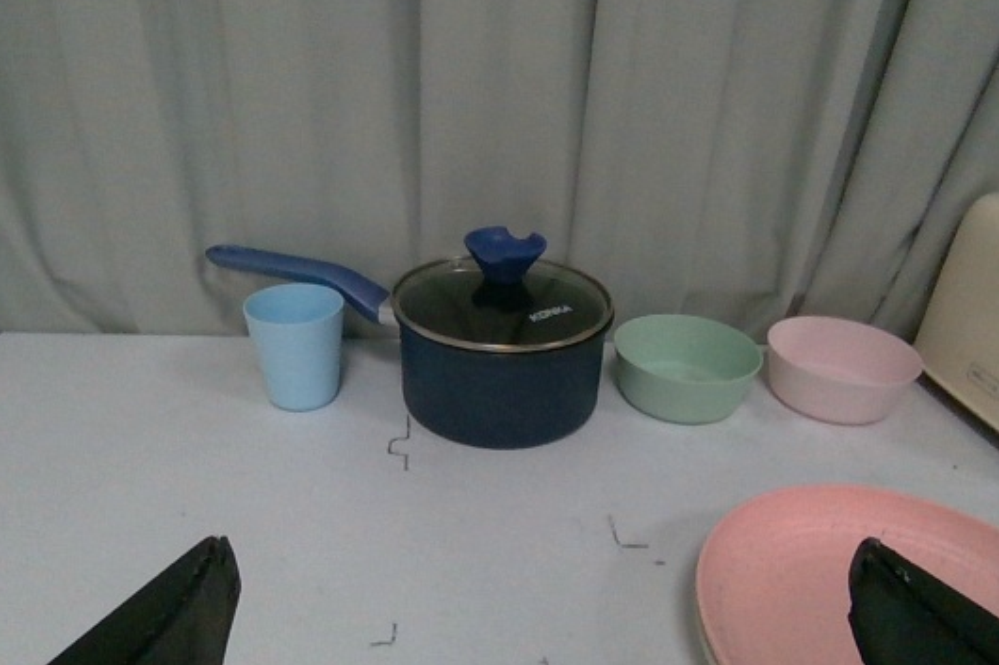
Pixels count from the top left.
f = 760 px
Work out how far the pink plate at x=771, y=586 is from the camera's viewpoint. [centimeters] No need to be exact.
43
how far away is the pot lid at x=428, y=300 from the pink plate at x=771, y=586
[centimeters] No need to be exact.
30
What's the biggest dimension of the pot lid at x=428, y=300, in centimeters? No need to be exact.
16
